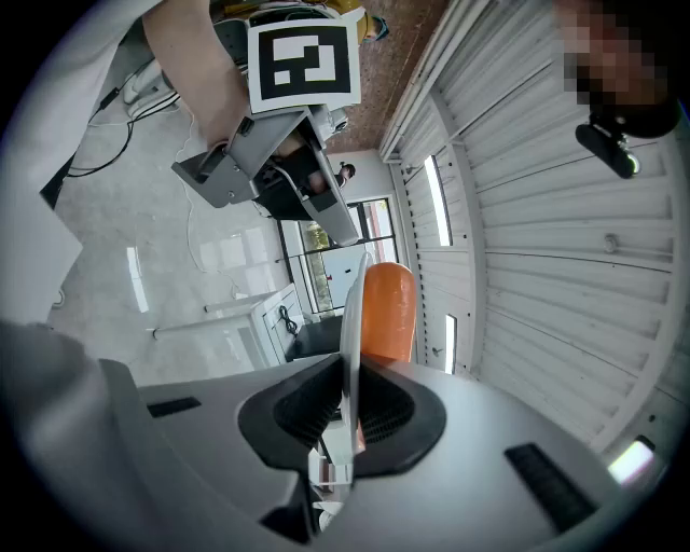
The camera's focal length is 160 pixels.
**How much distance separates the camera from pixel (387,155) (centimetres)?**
about 291.0 centimetres

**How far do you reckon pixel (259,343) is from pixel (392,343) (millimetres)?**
about 653 millimetres

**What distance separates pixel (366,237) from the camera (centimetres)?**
about 374.4 centimetres

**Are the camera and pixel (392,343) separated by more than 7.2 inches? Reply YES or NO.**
NO

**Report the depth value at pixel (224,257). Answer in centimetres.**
about 146.2 centimetres

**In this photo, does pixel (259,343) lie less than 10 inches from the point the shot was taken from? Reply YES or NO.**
NO

